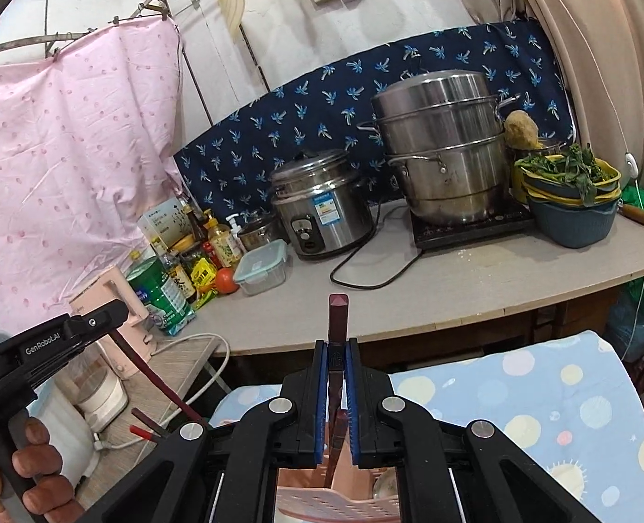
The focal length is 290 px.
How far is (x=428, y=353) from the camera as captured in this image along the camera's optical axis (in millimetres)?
545

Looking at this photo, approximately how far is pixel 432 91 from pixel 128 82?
102.4 centimetres

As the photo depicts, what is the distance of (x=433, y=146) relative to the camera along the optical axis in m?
0.486

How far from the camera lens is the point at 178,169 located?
1061 millimetres

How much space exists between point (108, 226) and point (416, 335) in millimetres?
951

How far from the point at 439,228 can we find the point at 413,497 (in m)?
0.610

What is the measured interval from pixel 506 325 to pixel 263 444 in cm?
61.7

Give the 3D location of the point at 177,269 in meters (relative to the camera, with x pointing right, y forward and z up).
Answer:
(-0.469, 0.852, -0.022)

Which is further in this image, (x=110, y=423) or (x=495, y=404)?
(x=110, y=423)

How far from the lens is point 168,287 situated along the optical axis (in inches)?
28.13

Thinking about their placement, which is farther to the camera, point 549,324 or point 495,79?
point 495,79

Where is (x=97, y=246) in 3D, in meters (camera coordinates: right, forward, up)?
(-0.688, 0.681, 0.057)

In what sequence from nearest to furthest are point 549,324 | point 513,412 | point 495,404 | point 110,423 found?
point 513,412, point 495,404, point 110,423, point 549,324

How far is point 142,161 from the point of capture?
2.821 feet

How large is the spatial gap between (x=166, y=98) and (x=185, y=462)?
126.4 centimetres

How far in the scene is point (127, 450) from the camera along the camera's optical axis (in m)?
0.332

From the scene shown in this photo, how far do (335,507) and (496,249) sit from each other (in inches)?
21.21

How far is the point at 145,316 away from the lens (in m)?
0.581

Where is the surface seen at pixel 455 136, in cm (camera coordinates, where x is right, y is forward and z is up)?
(24.6, 45.9, 23.8)

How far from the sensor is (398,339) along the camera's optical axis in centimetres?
53.1

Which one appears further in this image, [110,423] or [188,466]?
[110,423]

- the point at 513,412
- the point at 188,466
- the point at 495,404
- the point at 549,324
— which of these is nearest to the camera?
the point at 188,466

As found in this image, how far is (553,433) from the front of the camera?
0.197 metres
